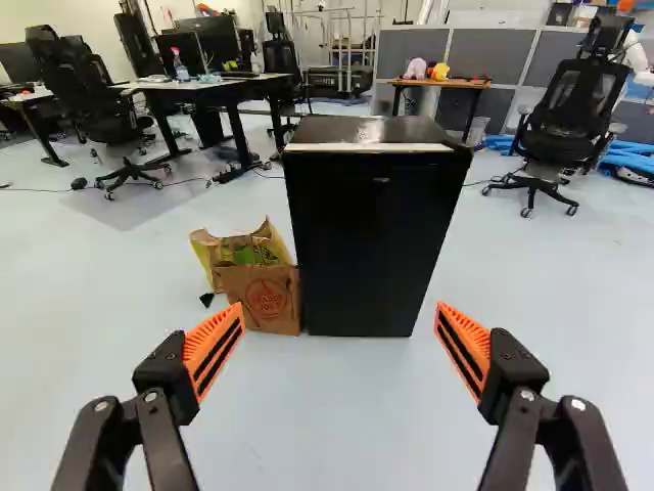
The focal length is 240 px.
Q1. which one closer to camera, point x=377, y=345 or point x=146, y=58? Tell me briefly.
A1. In the depth comparison of point x=377, y=345 and point x=146, y=58, the closer one is point x=377, y=345.

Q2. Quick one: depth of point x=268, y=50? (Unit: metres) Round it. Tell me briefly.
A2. The camera is separated from point x=268, y=50 by 2.3 m.

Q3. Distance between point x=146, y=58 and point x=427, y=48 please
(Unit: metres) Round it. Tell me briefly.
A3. Straight-line distance, point x=146, y=58 to point x=427, y=48: 4.1 m.

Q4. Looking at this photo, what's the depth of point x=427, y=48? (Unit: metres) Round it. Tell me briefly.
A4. From where the picture was taken, point x=427, y=48 is about 2.7 m away.

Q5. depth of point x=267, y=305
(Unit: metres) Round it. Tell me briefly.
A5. Point x=267, y=305 has a depth from the camera of 1.0 m.

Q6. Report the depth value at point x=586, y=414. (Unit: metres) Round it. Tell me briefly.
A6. From the lens, point x=586, y=414 is about 0.1 m away.

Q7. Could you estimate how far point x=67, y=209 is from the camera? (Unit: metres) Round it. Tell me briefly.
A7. In this image, the depth of point x=67, y=209 is roughly 1.9 m.

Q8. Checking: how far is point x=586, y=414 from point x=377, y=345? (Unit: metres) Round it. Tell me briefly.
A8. The direct distance between point x=586, y=414 and point x=377, y=345 works out to 1.0 m.

